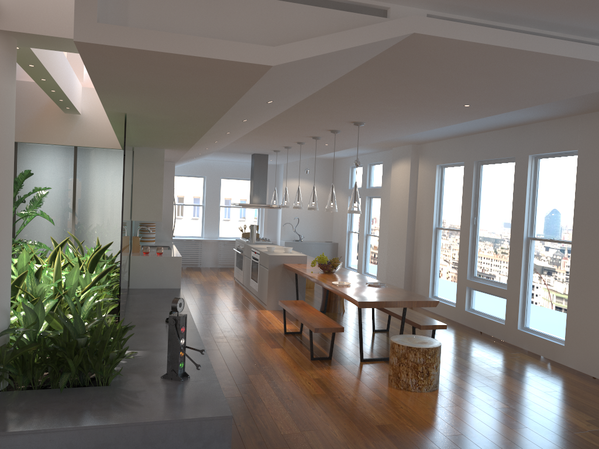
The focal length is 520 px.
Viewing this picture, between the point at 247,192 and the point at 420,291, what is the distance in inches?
219

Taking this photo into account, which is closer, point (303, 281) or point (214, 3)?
point (214, 3)

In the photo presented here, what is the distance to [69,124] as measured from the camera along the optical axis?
7.17 m

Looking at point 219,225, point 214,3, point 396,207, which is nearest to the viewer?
point 214,3

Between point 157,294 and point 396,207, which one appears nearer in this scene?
point 157,294

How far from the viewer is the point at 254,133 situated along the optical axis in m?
6.88

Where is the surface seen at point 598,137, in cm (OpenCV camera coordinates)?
(306, -90, 531)

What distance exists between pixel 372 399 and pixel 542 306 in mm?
2846

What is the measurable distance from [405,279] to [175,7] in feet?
23.4

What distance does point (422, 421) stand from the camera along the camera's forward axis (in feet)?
13.0

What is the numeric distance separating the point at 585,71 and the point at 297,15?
1901 millimetres

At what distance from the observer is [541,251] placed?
6116mm

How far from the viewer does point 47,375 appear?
361cm

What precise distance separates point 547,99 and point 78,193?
605cm

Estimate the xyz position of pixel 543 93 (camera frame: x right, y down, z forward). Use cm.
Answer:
(181, -98, 386)

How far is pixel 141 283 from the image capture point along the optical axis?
7004mm

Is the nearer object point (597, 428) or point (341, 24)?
point (341, 24)

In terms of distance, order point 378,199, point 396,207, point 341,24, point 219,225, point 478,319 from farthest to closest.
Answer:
point 219,225, point 378,199, point 396,207, point 478,319, point 341,24

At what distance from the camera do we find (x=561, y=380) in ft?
16.8

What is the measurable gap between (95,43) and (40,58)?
2.53 meters

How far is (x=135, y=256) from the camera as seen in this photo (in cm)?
696

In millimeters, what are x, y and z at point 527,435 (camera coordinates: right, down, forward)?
(1671, 1547, 3795)

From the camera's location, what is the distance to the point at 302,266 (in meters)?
7.51
